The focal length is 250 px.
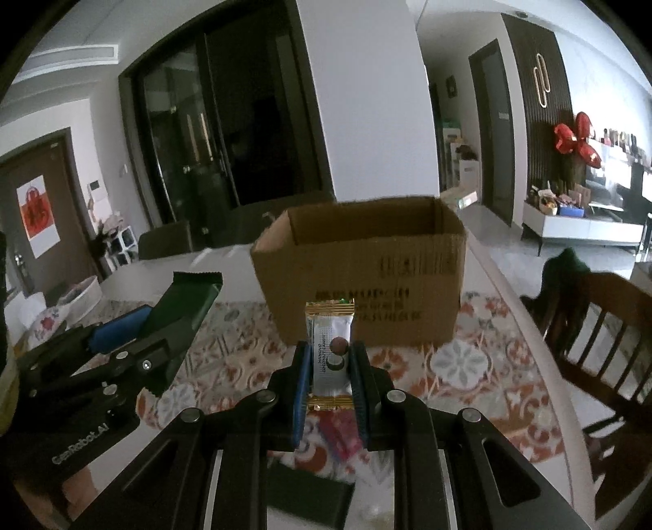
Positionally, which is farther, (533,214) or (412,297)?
(533,214)

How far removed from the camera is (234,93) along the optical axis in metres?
1.22

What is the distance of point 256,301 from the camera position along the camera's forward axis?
46.1 centimetres

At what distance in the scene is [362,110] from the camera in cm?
108.1

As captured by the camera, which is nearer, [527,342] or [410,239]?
[410,239]

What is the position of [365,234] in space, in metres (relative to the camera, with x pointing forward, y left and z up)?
(0.378, -0.055, 0.072)

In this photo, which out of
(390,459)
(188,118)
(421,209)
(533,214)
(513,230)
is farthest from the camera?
(513,230)

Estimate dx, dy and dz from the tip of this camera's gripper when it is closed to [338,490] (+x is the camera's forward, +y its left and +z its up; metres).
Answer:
(0.030, -0.006, -0.142)

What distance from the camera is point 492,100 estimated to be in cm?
192.6

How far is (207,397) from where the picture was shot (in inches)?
11.04

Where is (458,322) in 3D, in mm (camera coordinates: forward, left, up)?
(321, -181, -59)

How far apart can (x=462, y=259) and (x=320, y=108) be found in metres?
1.26

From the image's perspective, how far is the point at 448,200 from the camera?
1.64m

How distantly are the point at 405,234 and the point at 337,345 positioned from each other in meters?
0.29

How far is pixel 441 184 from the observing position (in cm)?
317.2

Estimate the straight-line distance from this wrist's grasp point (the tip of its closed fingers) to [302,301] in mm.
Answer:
165

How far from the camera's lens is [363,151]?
1.21 m

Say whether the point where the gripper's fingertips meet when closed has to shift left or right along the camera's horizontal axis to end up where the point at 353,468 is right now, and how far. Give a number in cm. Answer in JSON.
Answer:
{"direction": "right", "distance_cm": 2.0}

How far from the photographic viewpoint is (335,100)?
1069 mm

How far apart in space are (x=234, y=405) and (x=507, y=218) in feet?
10.05

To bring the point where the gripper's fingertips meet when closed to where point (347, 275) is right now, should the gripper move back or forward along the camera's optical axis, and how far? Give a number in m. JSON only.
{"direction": "forward", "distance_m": 0.129}

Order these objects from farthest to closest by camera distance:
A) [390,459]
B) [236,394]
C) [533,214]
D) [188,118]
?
[533,214], [188,118], [236,394], [390,459]

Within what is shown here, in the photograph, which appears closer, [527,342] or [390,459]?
[390,459]

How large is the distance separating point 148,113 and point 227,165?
0.94 metres

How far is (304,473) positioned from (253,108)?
1760 mm

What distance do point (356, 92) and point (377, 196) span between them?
23.77 inches

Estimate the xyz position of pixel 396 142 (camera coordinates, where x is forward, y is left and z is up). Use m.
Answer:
(1.149, -0.351, 0.732)
